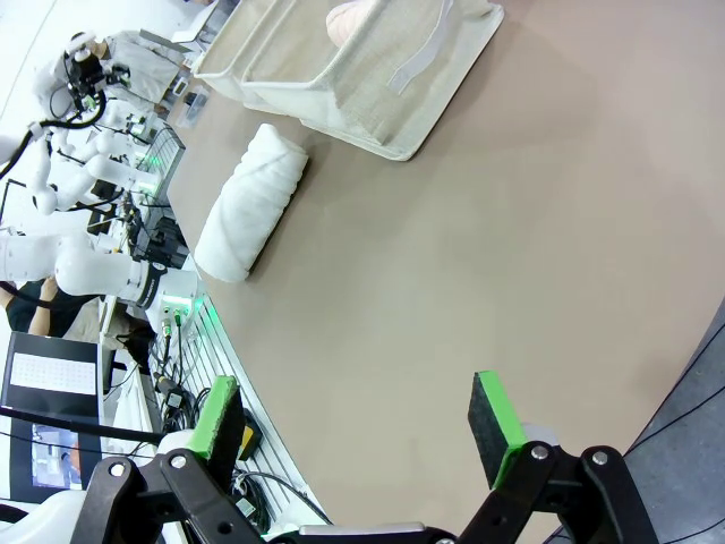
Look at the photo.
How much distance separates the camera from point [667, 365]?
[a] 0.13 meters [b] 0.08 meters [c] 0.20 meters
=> [c]
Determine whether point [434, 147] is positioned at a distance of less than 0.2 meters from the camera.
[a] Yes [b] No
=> [b]
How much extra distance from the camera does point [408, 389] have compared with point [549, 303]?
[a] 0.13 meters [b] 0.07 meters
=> [b]
